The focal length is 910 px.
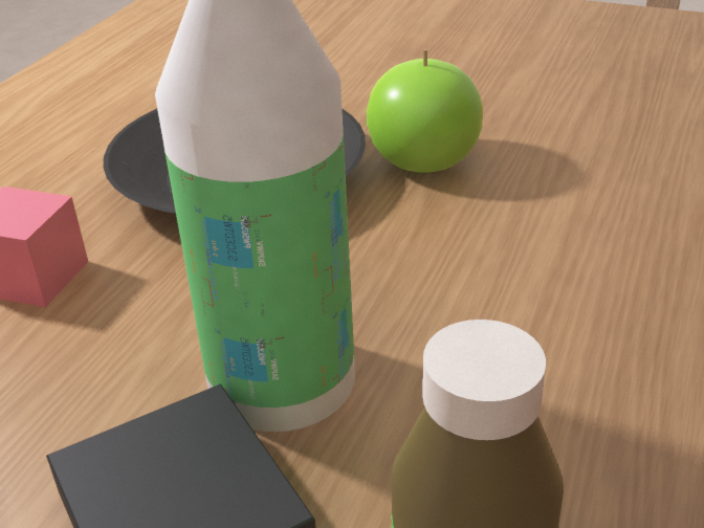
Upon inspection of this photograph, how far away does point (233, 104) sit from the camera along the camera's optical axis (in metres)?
0.32

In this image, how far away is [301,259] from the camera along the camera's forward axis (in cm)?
35.6

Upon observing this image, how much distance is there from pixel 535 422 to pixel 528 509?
0.02m

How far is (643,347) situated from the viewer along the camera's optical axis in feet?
1.45

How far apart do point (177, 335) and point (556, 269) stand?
0.671 feet

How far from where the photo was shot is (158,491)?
349 millimetres

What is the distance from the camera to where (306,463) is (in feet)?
1.28

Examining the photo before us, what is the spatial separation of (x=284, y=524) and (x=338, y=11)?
0.58 metres

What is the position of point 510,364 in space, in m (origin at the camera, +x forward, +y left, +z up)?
(0.222, -0.039, -0.024)

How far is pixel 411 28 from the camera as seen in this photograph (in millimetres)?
781

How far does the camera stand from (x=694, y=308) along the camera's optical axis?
46.4cm

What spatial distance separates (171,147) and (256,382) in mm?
109

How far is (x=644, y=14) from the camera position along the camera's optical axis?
79.0 centimetres

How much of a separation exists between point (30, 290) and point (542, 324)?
265mm

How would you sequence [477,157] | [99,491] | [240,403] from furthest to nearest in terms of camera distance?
[477,157], [240,403], [99,491]

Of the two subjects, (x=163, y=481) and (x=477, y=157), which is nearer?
(x=163, y=481)

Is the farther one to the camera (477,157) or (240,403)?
(477,157)

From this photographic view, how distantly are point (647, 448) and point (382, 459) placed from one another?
0.11 meters

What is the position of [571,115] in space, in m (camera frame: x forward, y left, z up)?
(0.641, -0.154, 0.104)

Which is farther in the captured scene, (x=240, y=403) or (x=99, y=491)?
(x=240, y=403)

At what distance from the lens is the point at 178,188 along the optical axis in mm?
349

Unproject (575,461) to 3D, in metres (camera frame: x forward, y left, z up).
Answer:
(0.385, -0.095, -0.084)

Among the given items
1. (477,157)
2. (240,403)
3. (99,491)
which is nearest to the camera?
(99,491)
